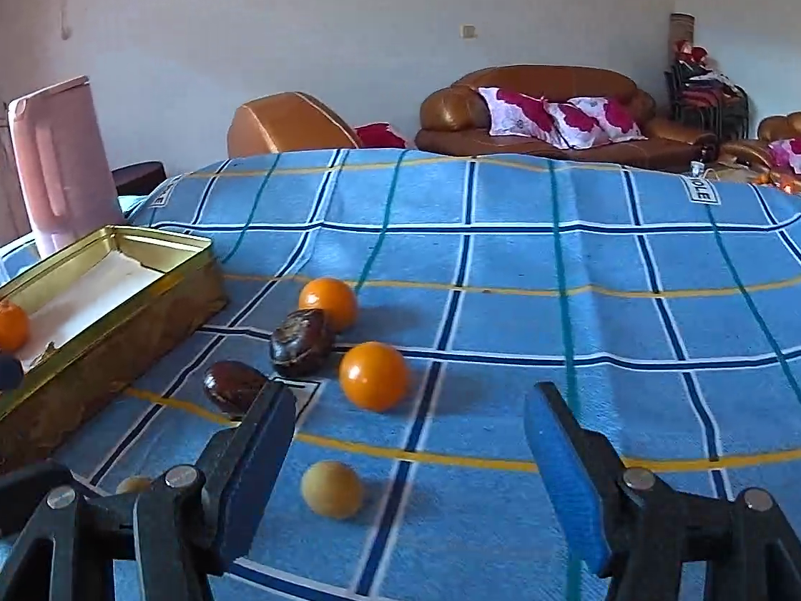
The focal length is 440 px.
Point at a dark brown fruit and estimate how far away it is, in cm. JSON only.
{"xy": [300, 343], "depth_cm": 24.5}
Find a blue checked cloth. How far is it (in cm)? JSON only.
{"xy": [741, 343], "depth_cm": 22.9}
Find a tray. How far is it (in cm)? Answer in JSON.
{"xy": [98, 287], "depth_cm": 35.5}
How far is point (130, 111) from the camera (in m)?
1.995
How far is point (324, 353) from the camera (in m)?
0.247
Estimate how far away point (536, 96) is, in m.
2.626
